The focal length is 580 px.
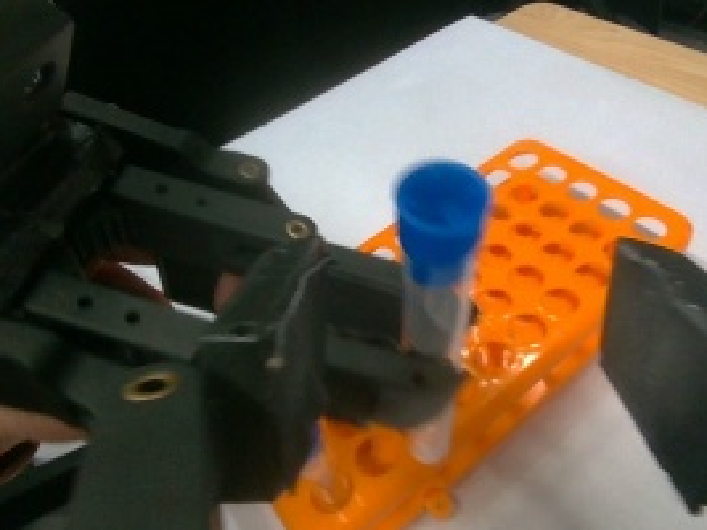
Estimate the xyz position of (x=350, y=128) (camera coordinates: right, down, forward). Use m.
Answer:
(-0.001, -0.117, 0.495)

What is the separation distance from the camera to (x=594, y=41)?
1.751ft

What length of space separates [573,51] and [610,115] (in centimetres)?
13.7

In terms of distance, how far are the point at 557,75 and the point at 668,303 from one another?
0.454m

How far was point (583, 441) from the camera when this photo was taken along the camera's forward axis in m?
0.270

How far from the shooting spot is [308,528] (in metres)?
0.228

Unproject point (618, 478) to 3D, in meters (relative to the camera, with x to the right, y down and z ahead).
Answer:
(0.121, 0.098, 0.254)

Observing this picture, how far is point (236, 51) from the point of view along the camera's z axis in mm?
937

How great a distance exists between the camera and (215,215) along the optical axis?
5.66 inches

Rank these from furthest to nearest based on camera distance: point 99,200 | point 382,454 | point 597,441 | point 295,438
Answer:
1. point 597,441
2. point 382,454
3. point 99,200
4. point 295,438

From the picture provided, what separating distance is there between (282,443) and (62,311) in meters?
0.074

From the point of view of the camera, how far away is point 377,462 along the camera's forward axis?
0.797ft

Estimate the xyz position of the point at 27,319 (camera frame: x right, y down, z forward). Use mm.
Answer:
(-69, 11, 129)

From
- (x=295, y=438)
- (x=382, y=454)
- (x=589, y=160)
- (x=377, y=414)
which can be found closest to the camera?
(x=295, y=438)

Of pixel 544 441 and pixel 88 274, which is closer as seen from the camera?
pixel 88 274

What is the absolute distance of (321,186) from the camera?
1.476 ft

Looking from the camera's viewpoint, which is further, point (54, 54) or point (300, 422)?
point (54, 54)

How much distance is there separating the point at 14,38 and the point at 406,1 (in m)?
1.224

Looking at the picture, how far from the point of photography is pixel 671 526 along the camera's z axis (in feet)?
0.774

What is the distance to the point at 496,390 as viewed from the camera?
9.68 inches

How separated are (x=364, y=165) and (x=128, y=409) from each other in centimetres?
40.4

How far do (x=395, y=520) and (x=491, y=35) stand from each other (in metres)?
0.464
